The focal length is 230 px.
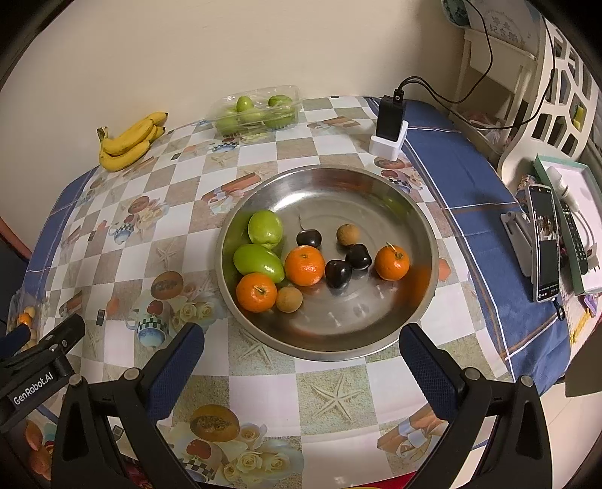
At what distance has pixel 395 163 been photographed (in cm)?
33.1

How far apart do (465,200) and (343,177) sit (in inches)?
7.94

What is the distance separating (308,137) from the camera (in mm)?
379

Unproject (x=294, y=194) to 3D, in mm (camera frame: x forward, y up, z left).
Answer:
(298, 85, 7)

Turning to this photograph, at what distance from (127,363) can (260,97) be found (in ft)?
1.827

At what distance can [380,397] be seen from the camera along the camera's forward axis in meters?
0.176

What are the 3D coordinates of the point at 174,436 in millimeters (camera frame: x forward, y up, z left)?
(160, -185, 130)

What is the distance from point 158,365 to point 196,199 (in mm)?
310

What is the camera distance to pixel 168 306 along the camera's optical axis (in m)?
0.243

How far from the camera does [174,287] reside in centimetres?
25.6

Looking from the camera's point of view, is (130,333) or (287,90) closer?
(130,333)

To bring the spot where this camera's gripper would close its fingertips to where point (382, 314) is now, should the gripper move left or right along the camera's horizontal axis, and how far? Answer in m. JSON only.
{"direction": "right", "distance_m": 0.083}

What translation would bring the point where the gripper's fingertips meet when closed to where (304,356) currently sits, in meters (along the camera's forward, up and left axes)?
(0.048, -0.044, -0.003)

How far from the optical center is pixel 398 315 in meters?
0.208

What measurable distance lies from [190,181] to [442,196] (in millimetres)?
408

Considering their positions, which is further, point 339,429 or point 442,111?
point 442,111

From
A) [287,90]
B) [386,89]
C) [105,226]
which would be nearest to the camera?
[105,226]

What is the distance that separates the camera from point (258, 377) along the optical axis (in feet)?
0.652

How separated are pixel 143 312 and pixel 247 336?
147 mm

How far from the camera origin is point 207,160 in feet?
1.227

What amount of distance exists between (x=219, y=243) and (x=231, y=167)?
176mm

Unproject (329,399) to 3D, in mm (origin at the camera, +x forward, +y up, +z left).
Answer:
(181, -128, -27)

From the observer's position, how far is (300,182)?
0.293 metres

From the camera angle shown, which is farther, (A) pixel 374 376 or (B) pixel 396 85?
(B) pixel 396 85

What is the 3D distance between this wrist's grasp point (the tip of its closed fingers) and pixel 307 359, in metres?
0.066

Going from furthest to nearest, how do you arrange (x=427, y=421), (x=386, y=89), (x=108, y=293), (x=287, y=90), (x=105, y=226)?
(x=386, y=89)
(x=287, y=90)
(x=105, y=226)
(x=108, y=293)
(x=427, y=421)

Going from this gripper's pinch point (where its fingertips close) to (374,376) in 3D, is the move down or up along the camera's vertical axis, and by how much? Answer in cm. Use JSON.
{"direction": "down", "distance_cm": 7.4}
